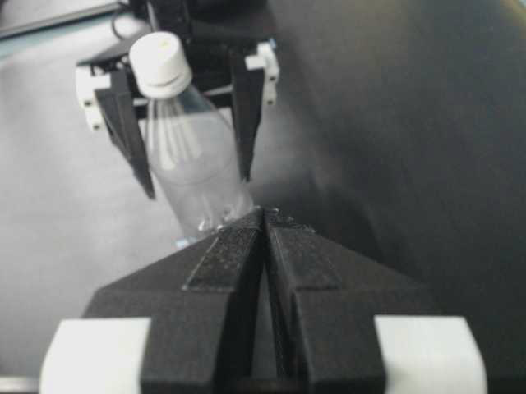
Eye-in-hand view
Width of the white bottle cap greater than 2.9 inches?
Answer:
no
